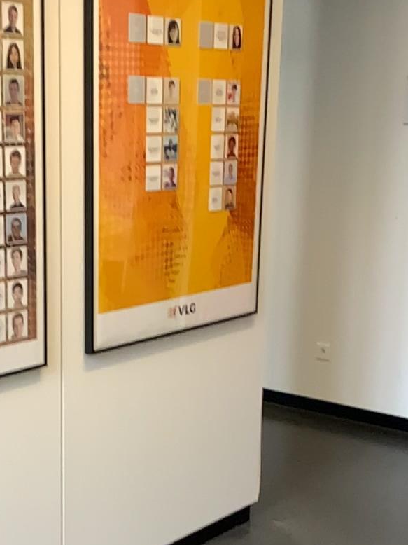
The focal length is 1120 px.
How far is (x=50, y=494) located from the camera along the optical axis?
3310 mm

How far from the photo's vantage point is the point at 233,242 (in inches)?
153

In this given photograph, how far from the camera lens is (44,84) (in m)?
3.10

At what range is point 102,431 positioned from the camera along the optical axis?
138 inches

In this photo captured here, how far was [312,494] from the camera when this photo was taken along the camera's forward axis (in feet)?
15.1

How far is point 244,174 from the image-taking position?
151 inches

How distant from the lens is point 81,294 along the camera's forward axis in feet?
10.9
